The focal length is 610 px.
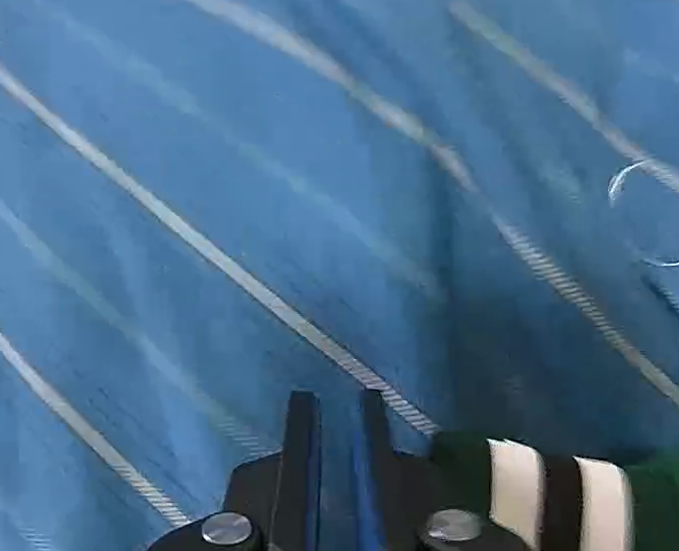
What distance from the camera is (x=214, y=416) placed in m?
0.158

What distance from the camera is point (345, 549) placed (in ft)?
0.485

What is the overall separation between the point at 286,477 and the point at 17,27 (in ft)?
0.593

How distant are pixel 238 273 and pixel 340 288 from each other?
2.8cm

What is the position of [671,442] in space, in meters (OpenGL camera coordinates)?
(0.097, -0.050, -0.156)

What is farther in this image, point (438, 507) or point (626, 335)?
point (626, 335)

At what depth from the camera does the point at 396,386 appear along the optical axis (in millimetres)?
159

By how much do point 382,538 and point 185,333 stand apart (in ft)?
0.311

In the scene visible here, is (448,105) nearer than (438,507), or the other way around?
(438,507)

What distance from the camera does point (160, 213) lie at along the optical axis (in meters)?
0.169

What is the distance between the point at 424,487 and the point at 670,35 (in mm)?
180

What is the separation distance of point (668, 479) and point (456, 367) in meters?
0.070

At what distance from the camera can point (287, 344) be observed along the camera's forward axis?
16.2cm

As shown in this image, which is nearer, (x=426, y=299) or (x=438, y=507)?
(x=438, y=507)

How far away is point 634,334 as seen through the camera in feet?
0.534

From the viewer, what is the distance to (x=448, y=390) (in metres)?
0.159

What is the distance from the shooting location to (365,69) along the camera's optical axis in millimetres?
178

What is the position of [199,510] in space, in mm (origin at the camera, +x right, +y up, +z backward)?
(-37, -63, -153)

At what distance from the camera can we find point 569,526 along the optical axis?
11.6 centimetres

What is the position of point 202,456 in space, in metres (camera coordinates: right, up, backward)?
(-0.036, -0.049, -0.156)

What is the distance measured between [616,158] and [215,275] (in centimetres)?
12.5
